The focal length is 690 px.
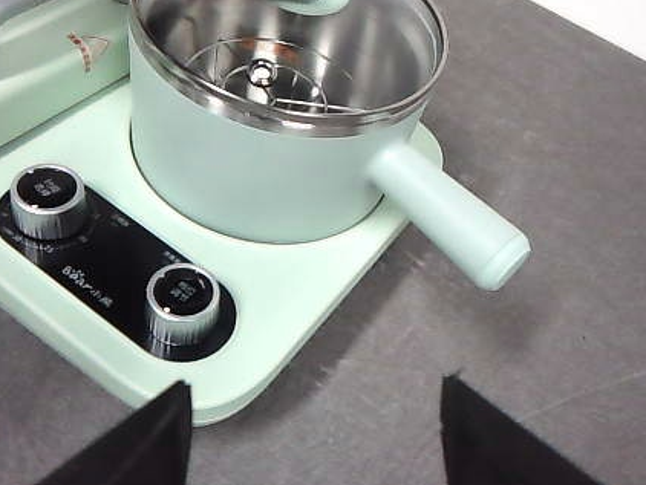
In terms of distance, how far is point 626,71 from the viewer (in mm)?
660

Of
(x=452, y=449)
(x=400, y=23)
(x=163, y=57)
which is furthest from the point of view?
(x=400, y=23)

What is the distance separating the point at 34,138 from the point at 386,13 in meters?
0.203

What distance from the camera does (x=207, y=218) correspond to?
355 millimetres

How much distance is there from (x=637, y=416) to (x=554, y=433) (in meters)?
0.059

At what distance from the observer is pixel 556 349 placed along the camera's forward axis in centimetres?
43.6

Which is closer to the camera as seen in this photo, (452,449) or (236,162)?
(452,449)

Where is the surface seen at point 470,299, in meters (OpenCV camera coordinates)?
(0.095, 0.037, 0.446)

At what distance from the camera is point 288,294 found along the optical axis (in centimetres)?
34.8

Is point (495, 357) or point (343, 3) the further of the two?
point (495, 357)

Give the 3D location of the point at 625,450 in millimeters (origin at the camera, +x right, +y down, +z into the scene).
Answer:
(174, 120, 402)

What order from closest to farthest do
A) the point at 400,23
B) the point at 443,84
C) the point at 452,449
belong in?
the point at 452,449, the point at 400,23, the point at 443,84

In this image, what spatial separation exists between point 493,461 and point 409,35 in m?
0.312

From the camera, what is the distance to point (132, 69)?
333 millimetres

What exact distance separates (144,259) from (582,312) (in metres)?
0.288

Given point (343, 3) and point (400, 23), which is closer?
point (343, 3)

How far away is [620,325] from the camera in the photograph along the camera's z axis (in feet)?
1.511

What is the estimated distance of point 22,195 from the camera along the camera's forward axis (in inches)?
12.70

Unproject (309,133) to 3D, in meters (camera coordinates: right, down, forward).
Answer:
(-0.006, -0.048, 0.302)

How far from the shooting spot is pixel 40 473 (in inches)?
12.71

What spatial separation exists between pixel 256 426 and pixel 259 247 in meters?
0.094

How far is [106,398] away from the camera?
0.352m
